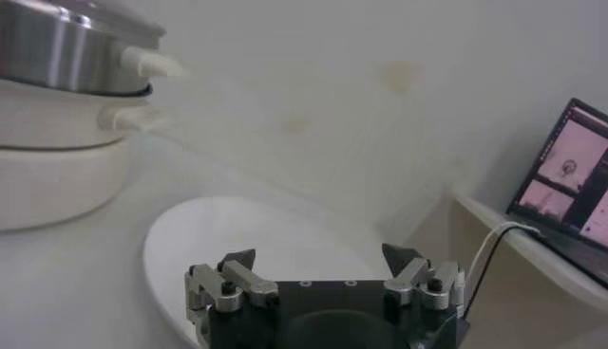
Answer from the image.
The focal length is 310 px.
* **which nearer pixel <447, 180> or pixel <273, 310>:** Pixel <273, 310>.
* **laptop in view:** Yes.
* **pixel of the tape:** Not in frame.
* **dist pixel <154, 204> to pixel <311, 116>:** 361 mm.
